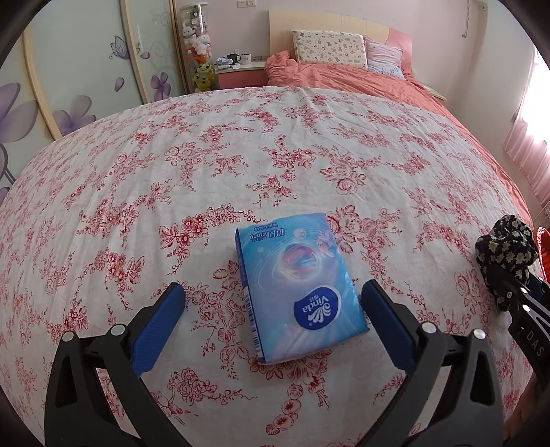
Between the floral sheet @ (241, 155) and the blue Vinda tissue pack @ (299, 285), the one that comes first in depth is the blue Vinda tissue pack.
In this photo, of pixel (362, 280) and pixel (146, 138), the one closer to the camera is pixel (362, 280).
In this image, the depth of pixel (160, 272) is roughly twelve centimetres.
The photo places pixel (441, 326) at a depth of nine centimetres.
